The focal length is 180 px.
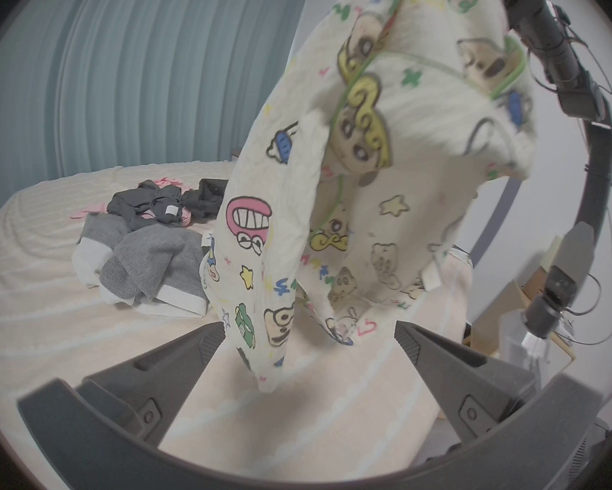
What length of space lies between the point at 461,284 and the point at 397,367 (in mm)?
443

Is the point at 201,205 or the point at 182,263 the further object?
the point at 201,205

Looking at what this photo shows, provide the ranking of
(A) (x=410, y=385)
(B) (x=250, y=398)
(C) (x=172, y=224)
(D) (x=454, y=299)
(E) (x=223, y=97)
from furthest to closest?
1. (E) (x=223, y=97)
2. (D) (x=454, y=299)
3. (C) (x=172, y=224)
4. (A) (x=410, y=385)
5. (B) (x=250, y=398)

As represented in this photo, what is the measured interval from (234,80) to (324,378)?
5.716 ft

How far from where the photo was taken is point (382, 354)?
0.259 meters

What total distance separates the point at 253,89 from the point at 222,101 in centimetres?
30.7

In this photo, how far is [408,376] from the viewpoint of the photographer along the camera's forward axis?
0.229m

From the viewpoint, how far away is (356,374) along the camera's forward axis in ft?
0.744

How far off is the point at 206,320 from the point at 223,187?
349 millimetres

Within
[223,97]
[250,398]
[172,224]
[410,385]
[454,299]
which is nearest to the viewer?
[250,398]

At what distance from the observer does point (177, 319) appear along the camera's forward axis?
0.229 m

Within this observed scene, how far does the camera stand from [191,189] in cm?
57.7

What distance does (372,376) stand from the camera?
226 mm

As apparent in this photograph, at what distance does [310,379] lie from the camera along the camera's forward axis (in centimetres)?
21.3

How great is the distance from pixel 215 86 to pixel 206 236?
139.2 cm

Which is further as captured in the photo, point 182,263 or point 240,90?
point 240,90

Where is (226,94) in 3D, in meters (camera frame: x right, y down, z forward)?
(-0.617, -1.140, 1.056)

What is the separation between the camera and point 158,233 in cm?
23.9

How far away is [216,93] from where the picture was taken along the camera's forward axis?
997 mm

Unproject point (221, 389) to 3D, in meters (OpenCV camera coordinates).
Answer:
(-0.103, 0.176, 0.176)

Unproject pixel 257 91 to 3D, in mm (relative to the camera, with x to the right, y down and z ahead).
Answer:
(-416, -1288, 1202)

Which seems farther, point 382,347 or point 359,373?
point 382,347

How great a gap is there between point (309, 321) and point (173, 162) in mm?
1453
